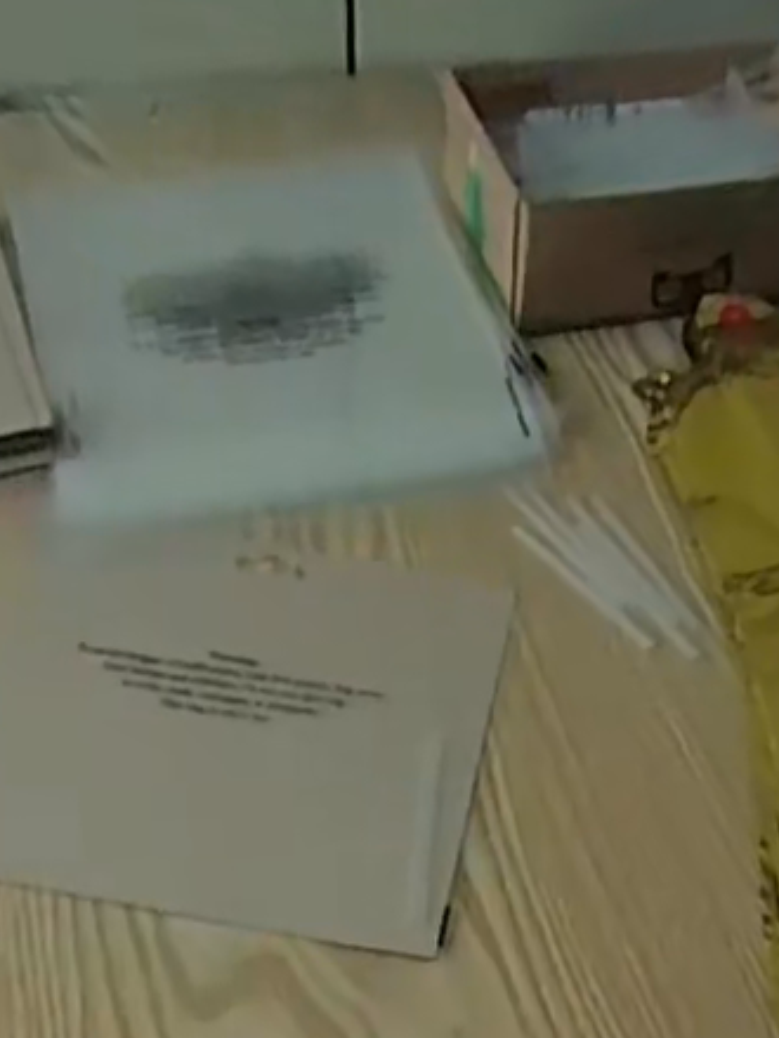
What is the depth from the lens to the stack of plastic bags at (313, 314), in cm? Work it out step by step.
Opposite edges: (50, 481), (546, 402)
Physical size across the view ~ 23.1 cm
Size in the image = sqrt((546 - 50)**2 + (481 - 402)**2) = 502 px
Focal length ~ 1340 px
Distance from the camera = focal length * physical size / size in the image = 1340 * 23.1 / 502 = 61.7 cm
